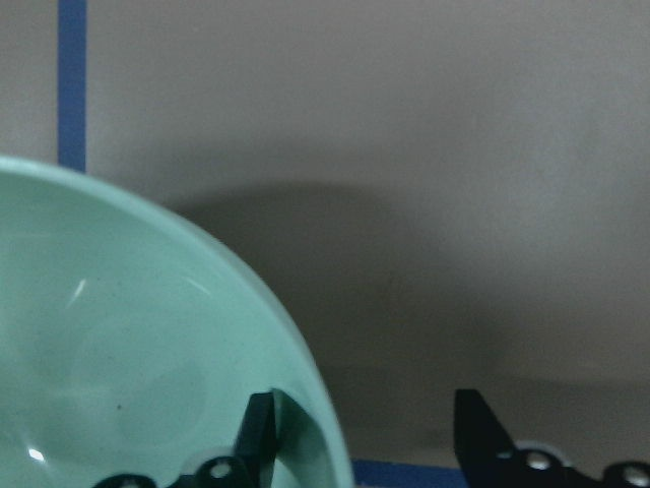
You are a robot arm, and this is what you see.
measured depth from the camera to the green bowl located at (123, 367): 17 centimeters.
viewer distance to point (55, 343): 17 centimeters.
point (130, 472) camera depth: 17 centimeters.
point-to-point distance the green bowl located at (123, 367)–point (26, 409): 4 centimeters.
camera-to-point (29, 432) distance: 17 centimeters.
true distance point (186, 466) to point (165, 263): 7 centimeters.
